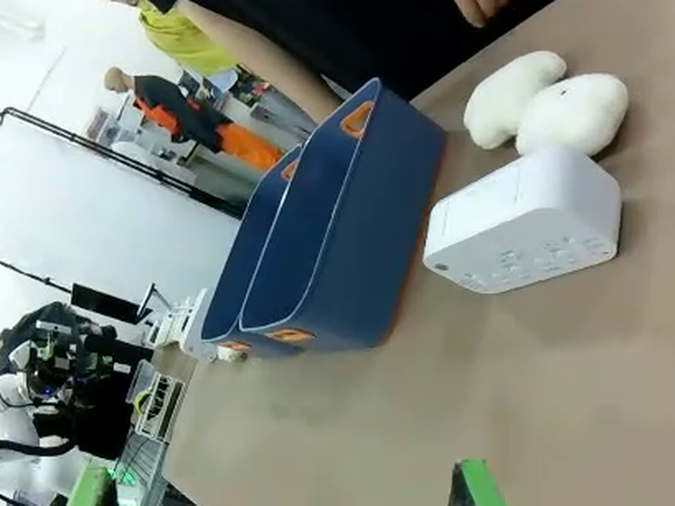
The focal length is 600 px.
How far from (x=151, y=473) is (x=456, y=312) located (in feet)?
6.319

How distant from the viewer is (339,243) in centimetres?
53.4

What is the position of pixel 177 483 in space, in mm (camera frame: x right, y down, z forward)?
(-301, 427, 1030)

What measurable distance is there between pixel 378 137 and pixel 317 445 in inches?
12.53

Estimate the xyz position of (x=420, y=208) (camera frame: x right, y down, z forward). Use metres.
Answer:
(0.081, -0.045, 0.587)

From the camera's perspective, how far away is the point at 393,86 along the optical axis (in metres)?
0.817

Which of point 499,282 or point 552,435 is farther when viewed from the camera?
point 499,282

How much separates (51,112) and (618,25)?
16.027ft

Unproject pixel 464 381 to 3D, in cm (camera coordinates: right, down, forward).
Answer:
(9.5, 9.4, 42.9)

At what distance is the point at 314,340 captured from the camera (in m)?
0.607

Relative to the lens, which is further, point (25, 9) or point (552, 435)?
point (25, 9)

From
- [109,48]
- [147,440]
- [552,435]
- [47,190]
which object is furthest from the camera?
[109,48]

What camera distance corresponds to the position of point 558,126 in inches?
15.30

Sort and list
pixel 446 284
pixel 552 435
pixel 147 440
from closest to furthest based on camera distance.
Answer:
pixel 552 435 → pixel 446 284 → pixel 147 440

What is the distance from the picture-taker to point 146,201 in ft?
14.356

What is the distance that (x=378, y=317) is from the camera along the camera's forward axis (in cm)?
55.0

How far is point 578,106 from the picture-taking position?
0.379 m

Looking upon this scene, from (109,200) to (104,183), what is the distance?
135 mm

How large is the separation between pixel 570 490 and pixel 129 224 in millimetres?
4353

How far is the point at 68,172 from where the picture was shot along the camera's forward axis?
414.9cm

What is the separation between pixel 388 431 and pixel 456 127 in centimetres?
32.1

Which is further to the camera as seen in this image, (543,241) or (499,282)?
(499,282)

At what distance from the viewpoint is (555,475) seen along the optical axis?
31.4 centimetres
